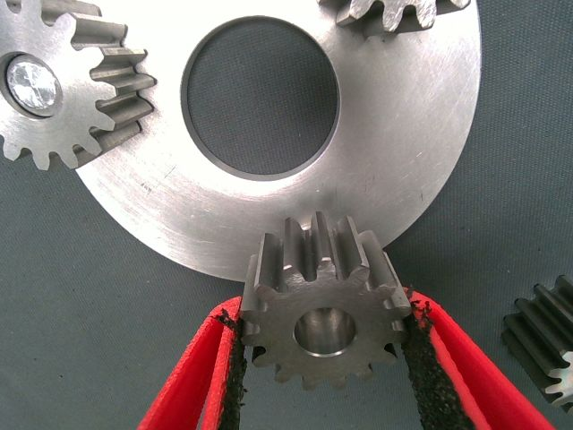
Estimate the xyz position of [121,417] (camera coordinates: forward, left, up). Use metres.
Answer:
(0.187, 0.094, -0.114)

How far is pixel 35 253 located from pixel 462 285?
18.2cm

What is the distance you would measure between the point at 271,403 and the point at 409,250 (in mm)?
115

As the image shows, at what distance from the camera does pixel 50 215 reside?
13.4 centimetres

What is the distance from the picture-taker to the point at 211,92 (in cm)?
11.3

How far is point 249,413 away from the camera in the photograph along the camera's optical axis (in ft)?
0.616

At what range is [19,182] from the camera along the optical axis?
12.9 centimetres

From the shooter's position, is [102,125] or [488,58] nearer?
[102,125]

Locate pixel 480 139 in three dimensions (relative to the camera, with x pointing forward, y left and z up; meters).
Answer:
(0.120, -0.066, 0.025)

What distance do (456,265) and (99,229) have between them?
0.481 ft

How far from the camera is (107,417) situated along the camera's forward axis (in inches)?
7.36

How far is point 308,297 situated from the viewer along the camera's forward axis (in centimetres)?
7.8

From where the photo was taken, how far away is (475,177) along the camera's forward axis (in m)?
0.126

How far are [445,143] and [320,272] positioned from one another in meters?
0.069

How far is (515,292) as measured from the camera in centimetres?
15.1

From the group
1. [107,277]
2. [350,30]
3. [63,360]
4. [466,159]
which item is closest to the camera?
[350,30]

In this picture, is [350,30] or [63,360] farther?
[63,360]

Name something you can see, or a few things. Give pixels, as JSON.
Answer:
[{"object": "smaller gear", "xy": [322, 309]}]
